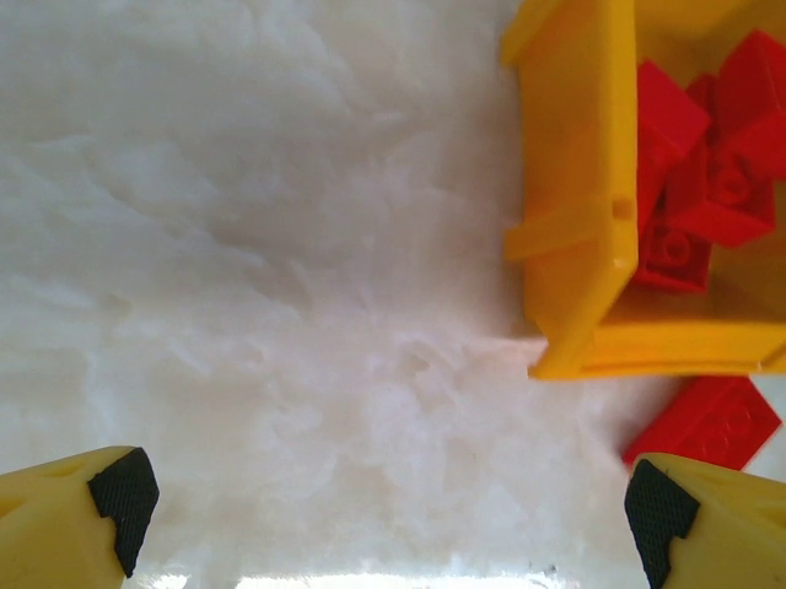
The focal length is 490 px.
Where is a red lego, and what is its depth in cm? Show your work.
Location: (752, 79)
Endpoints: (750, 34), (750, 165)
Size in the image = 165 - 34 = 131 px
True size ≈ 5.1 cm
Depth = focal length × true size / size in the image = 490 × 5.1 / 131 = 19.1 cm
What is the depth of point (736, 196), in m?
0.181
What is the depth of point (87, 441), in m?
0.180
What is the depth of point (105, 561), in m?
0.080
